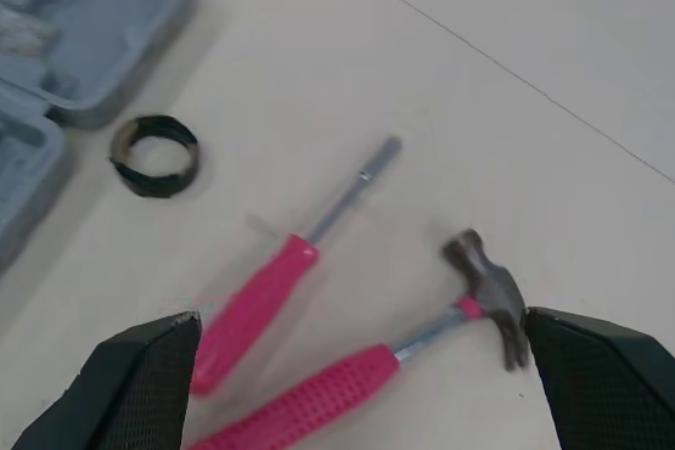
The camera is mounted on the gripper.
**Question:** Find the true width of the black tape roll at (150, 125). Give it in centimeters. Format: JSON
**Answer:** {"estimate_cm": 4.3}

